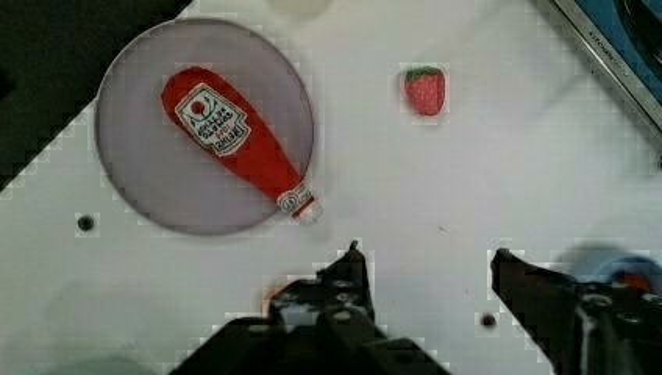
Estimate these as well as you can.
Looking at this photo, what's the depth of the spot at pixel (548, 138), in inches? approximately 22.3 inches
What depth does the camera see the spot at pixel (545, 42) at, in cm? approximately 56.8 centimetres
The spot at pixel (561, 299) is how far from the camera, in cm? approximately 13.3 centimetres
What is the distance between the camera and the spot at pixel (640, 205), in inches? approximately 22.2 inches
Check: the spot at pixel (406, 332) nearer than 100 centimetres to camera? yep
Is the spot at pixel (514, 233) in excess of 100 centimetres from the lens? nope
